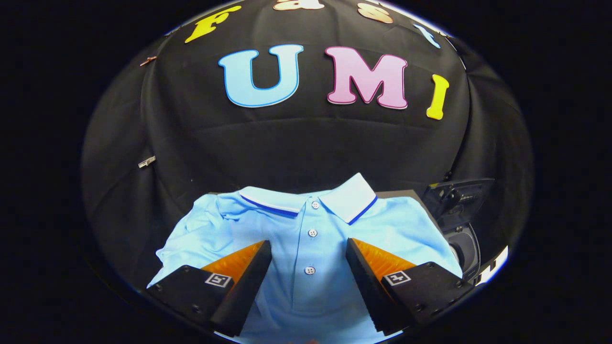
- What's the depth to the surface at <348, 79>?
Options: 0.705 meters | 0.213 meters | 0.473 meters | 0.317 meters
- 0.473 meters
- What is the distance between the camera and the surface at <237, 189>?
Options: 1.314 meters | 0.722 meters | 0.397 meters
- 0.722 meters
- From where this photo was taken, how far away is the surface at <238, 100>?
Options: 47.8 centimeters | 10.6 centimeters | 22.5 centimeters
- 47.8 centimeters
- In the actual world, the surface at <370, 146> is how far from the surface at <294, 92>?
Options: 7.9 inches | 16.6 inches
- 16.6 inches
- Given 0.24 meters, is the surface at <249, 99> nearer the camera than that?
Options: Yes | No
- No
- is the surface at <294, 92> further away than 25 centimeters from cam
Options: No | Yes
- Yes
